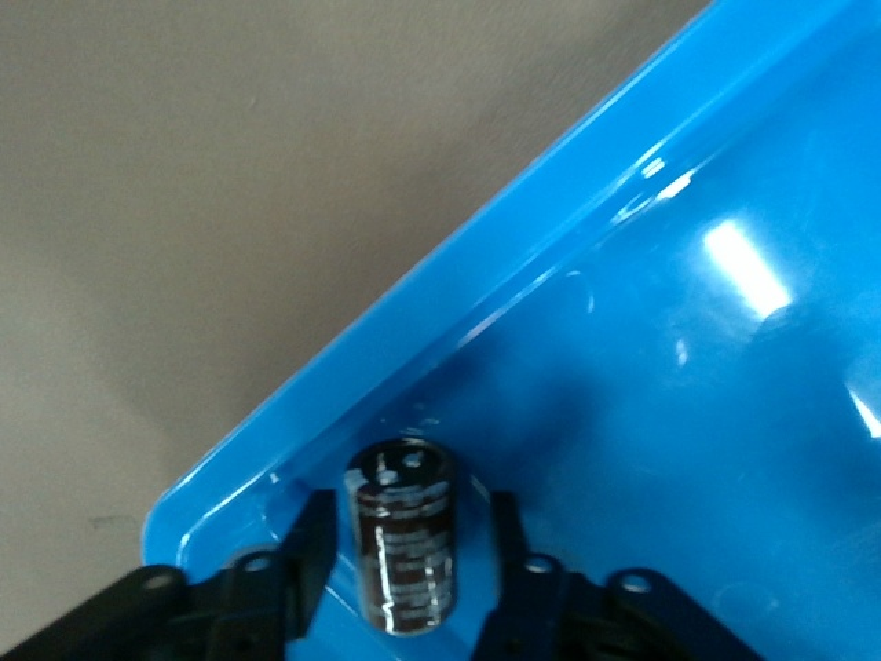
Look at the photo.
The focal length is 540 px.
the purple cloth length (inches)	No purple cloth visible
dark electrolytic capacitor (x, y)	(402, 544)
